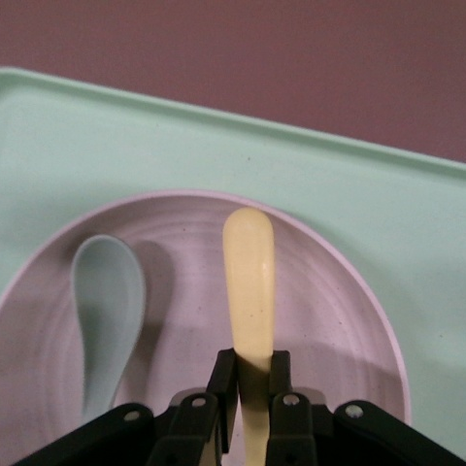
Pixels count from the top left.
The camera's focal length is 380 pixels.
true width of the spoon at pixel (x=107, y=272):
0.032 meters.
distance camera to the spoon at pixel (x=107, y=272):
0.182 meters.
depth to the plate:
0.186 meters.
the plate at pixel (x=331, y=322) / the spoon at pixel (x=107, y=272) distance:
0.112 meters.
